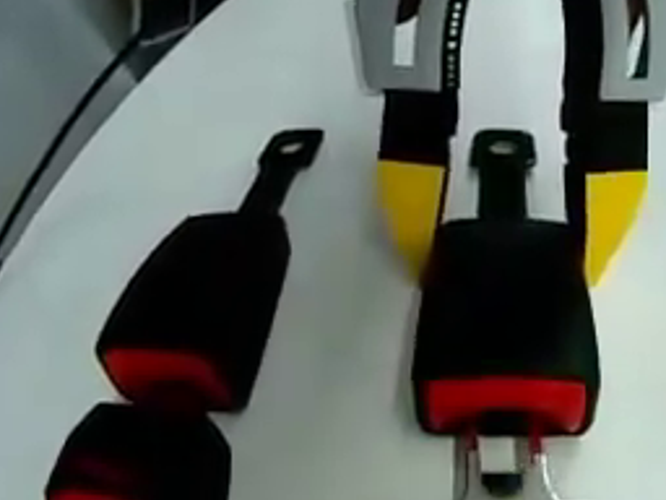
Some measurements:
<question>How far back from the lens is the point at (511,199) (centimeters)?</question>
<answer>That's 21.0 centimeters.</answer>
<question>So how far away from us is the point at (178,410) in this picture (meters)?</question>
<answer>The point at (178,410) sits about 0.163 meters away.</answer>
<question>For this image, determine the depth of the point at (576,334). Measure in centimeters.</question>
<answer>Looks like 13.9 centimeters.</answer>
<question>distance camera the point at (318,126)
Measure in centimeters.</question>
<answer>Approximately 29.8 centimeters.</answer>
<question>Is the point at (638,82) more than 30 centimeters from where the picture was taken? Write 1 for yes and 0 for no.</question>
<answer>0</answer>
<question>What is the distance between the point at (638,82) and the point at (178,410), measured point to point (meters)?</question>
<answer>My estimate is 0.176 meters.</answer>
